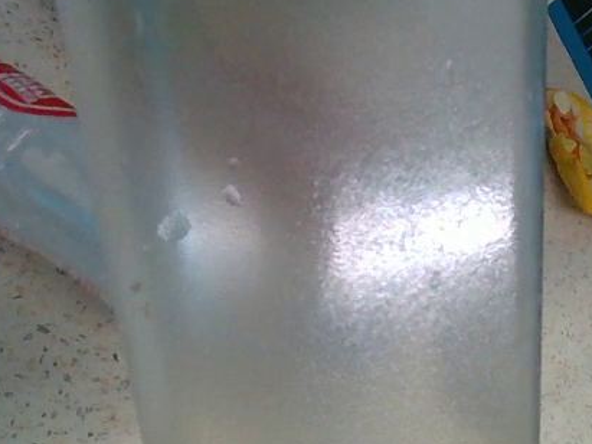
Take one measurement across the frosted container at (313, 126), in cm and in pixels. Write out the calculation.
Physical size ≈ 4.6 cm
Edge pixels: (114, 299), (539, 299)
Size in pixels = 539 − 114 = 425 px
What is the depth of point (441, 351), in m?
0.060
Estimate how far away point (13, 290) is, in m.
0.219
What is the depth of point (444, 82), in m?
0.056
